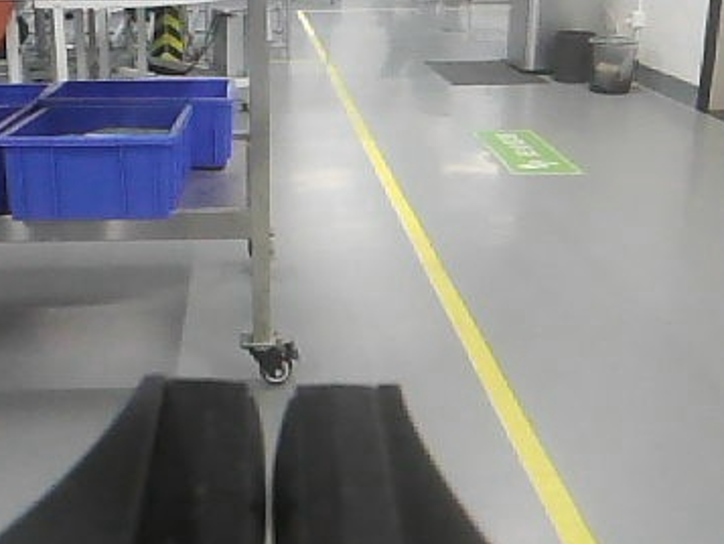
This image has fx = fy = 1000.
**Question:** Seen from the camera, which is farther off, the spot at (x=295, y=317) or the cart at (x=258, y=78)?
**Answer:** The spot at (x=295, y=317)

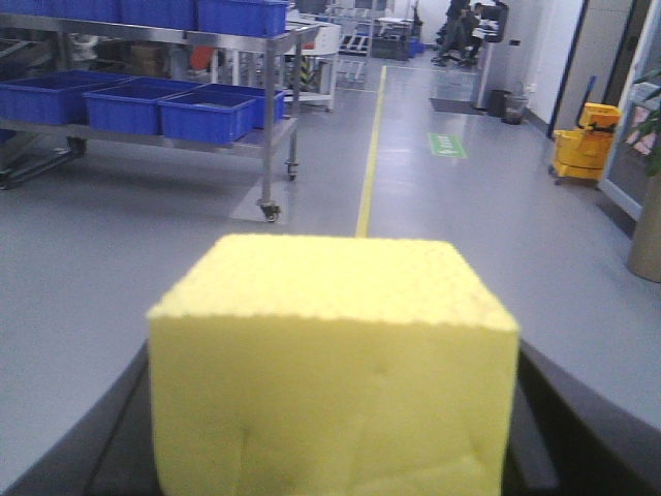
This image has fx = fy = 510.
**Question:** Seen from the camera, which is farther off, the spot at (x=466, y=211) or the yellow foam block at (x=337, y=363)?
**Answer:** The spot at (x=466, y=211)

